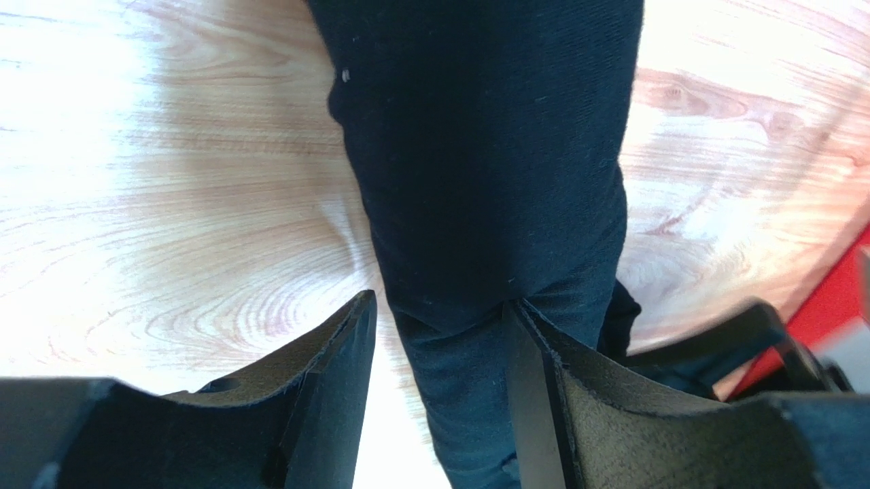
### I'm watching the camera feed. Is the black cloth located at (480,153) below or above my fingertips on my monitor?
above

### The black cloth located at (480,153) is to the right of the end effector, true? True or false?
true

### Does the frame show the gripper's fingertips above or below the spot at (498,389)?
above

